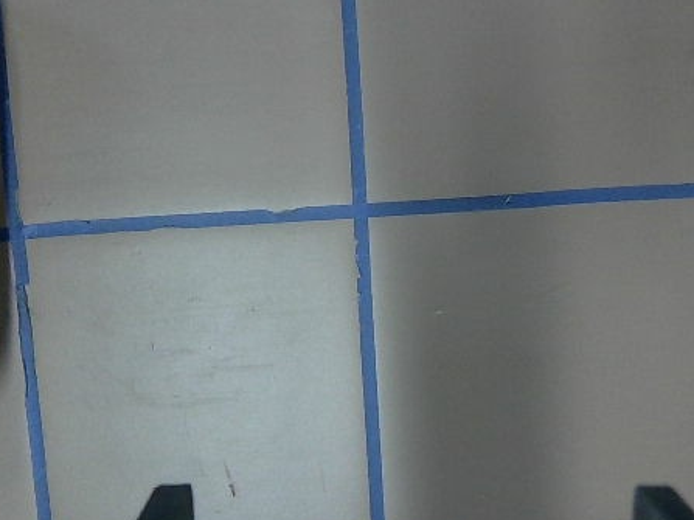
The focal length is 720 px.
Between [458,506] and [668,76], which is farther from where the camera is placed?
[458,506]

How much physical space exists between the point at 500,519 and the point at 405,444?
0.087 metres

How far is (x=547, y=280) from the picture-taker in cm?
49.4

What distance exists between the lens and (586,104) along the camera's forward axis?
18.89 inches

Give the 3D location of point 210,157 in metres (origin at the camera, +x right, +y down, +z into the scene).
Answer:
(-0.093, -0.070, 0.491)

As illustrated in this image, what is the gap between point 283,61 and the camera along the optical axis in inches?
18.98

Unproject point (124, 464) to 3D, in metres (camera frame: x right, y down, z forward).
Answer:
(-0.158, 0.146, 0.518)

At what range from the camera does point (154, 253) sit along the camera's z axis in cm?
50.0

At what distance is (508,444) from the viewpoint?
508mm

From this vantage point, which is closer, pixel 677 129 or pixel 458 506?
pixel 677 129

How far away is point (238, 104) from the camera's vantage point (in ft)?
1.595

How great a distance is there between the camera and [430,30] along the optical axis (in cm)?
47.7

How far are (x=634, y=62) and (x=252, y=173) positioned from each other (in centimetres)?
26.6

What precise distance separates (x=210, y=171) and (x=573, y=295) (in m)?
0.263

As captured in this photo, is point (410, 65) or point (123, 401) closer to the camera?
point (410, 65)

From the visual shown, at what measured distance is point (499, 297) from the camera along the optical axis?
0.497 meters

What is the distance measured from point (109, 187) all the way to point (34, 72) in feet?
0.301

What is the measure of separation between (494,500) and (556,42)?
319mm

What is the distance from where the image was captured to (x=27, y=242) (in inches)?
19.71

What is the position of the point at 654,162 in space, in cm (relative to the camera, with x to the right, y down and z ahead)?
(20.7, -6.6, 48.3)

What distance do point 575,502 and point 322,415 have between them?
18.9 cm
